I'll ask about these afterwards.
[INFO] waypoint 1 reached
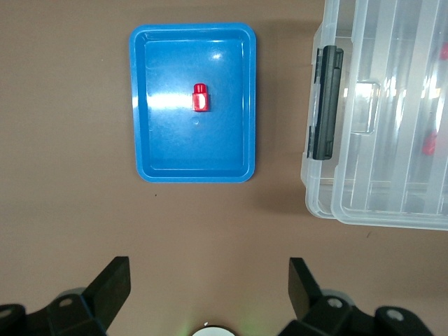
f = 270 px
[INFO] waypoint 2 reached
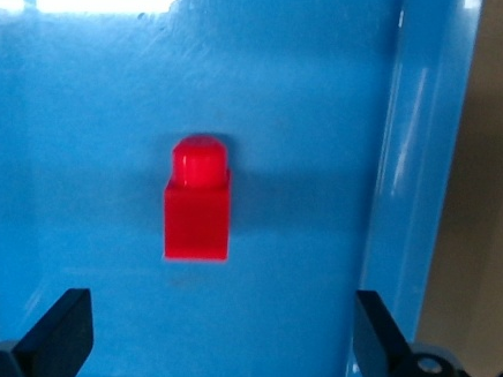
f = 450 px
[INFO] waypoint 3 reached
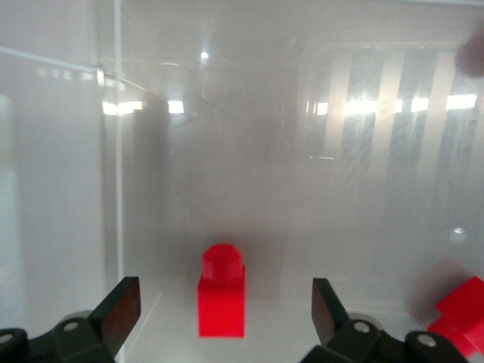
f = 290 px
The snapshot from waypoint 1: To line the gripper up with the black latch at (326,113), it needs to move 17 centimeters to the right.
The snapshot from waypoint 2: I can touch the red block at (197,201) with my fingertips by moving 1 centimeter to the left, 3 centimeters up and 5 centimeters forward.
